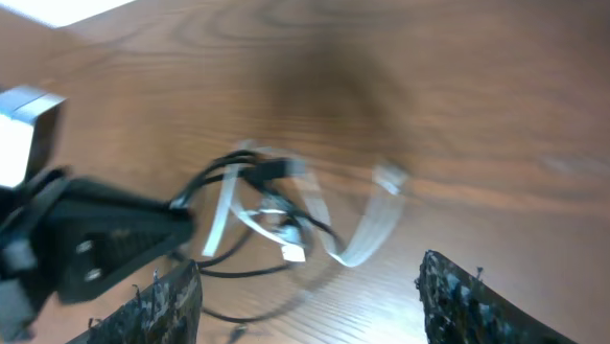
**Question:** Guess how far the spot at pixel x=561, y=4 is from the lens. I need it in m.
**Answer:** about 0.299 m

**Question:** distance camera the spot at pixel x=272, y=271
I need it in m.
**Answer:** about 0.428 m

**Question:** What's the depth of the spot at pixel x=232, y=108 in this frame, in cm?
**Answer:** about 50.1 cm

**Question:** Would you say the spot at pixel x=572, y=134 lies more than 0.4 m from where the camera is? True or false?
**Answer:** false

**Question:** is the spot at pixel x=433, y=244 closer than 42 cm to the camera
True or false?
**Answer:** true

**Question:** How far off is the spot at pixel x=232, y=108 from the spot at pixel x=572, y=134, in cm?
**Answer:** about 40.2 cm

